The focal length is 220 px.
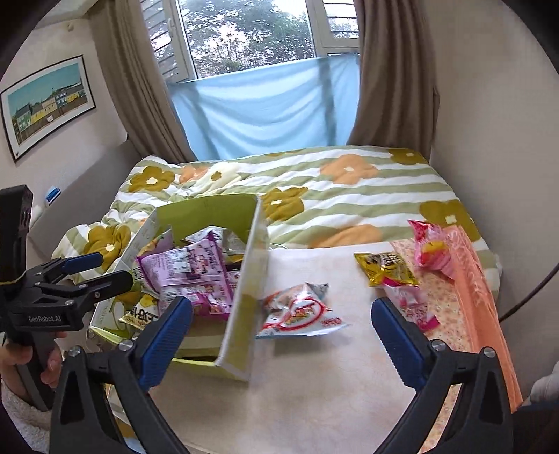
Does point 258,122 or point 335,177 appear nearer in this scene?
point 335,177

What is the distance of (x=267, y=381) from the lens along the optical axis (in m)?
0.248

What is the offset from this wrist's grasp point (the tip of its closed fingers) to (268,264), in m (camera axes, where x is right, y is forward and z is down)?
(-0.022, 0.273, 0.013)

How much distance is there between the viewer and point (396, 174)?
833 mm

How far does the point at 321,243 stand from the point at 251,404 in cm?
50.3

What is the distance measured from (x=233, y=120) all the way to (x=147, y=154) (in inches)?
26.33

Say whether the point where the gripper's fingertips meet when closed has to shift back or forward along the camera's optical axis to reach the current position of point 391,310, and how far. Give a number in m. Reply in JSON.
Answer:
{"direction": "back", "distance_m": 0.039}

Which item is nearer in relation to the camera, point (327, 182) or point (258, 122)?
point (327, 182)

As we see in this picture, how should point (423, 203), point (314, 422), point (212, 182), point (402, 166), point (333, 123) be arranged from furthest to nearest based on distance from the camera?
1. point (333, 123)
2. point (212, 182)
3. point (402, 166)
4. point (423, 203)
5. point (314, 422)

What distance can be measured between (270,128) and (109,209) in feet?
3.652

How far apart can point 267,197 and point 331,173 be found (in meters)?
0.311

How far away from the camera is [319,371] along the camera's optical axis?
0.814ft

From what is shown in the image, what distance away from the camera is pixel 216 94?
1140 mm

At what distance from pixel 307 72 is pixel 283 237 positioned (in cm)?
107.5

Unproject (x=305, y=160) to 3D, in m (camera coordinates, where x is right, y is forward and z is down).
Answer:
(0.127, 1.024, -0.392)

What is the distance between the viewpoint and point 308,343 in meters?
0.281

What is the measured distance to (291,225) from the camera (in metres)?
0.723

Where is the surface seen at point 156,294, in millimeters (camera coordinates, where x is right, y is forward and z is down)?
(-172, 257, 78)

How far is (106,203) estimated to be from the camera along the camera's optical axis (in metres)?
0.948

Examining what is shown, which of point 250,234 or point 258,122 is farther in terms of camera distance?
point 258,122

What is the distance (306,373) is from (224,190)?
898mm

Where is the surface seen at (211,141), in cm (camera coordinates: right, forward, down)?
(-49.0, 138.0, -69.8)

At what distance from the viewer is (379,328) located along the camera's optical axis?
0.097 metres

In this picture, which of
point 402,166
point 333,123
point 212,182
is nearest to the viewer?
point 402,166

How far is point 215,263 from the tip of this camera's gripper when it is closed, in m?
0.186

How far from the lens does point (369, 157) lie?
3.164 feet

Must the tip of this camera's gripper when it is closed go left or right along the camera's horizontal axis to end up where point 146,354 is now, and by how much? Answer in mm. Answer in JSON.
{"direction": "left", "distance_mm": 52}
